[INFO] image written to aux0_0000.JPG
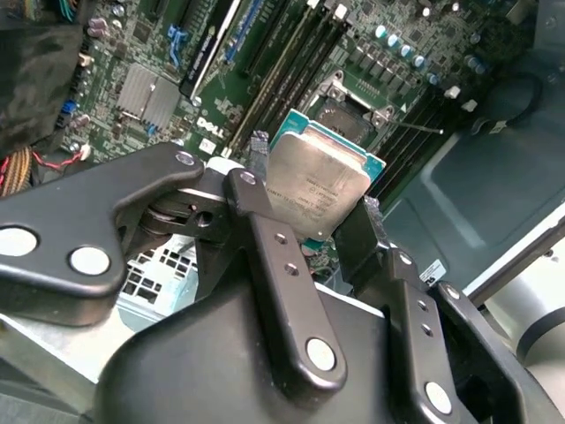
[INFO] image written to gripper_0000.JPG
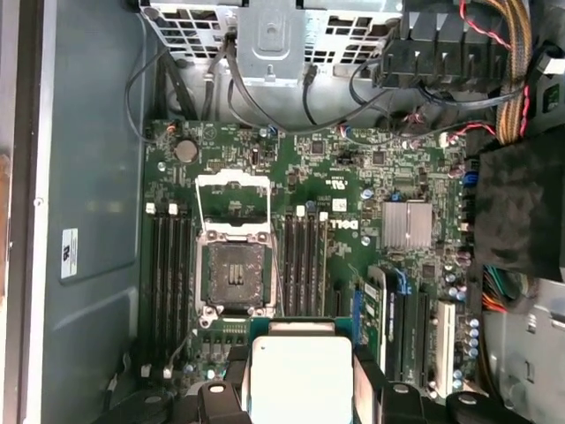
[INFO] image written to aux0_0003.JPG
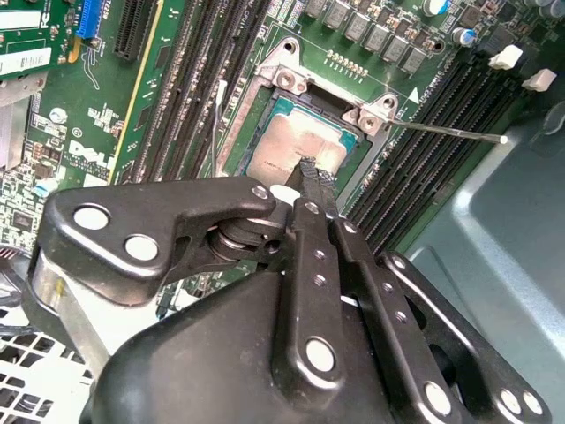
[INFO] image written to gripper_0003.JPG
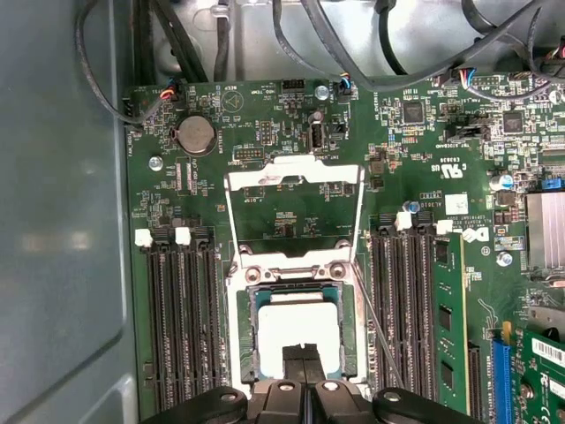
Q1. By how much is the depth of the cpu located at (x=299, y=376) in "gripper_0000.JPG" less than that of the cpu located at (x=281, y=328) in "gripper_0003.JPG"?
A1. 44 millimetres

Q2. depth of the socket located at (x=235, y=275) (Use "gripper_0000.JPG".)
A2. 328 millimetres

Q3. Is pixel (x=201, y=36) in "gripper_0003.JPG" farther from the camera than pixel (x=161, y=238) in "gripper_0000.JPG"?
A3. nope

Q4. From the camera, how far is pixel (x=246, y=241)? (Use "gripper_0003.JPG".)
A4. 196 millimetres

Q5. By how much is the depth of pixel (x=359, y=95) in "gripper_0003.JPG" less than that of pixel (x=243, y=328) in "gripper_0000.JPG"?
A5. 131 millimetres

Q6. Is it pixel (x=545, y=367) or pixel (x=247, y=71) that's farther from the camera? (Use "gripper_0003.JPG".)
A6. pixel (x=247, y=71)

